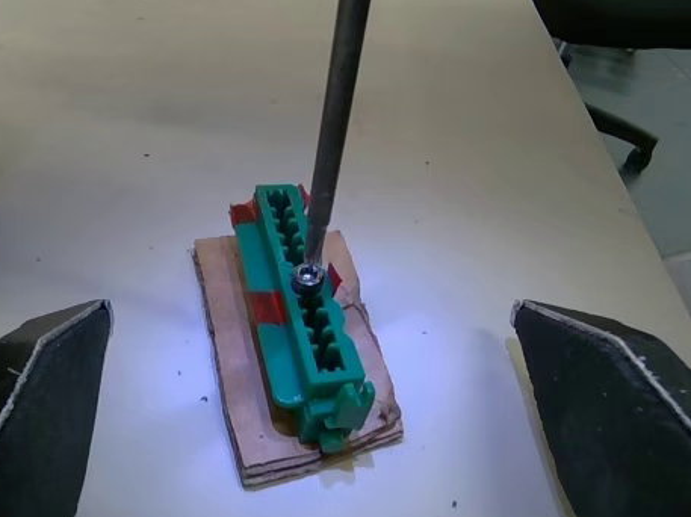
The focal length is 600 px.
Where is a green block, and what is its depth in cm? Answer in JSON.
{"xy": [313, 365], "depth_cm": 8.5}
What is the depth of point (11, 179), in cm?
13.4
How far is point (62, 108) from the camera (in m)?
0.15
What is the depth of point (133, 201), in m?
0.13
